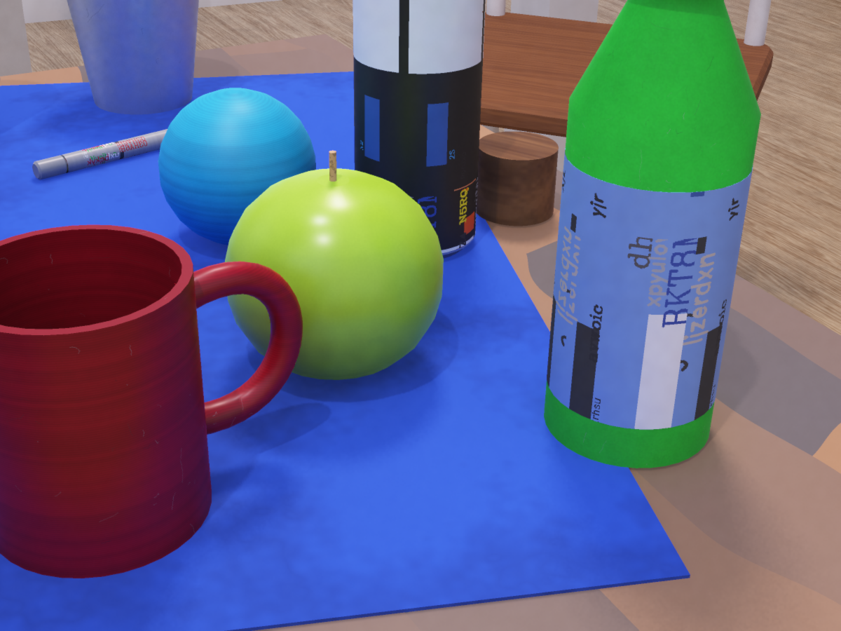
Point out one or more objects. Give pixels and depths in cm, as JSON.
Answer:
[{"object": "ball", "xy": [229, 157], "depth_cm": 47.8}, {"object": "mug", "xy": [115, 394], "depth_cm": 30.8}]

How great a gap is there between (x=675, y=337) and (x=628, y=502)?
2.07 inches

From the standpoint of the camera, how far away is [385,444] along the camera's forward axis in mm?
391

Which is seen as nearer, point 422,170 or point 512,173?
point 422,170

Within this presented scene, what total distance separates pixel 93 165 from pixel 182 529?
30.2 cm

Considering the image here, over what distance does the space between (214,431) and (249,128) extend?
0.159 meters

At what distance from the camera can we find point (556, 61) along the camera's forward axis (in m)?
1.581

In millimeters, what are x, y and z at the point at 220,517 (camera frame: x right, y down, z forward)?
(-60, 60, 356)

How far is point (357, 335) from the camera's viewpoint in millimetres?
390

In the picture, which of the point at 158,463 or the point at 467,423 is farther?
the point at 467,423

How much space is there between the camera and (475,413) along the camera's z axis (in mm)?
408

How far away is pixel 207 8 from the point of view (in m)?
3.555

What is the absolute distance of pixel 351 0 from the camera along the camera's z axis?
12.051 ft

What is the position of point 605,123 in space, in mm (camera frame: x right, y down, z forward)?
(52, -54, 336)

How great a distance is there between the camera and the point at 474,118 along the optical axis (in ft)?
1.603

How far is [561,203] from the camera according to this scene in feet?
1.204

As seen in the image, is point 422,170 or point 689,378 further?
point 422,170

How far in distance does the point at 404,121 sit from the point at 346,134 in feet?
0.566
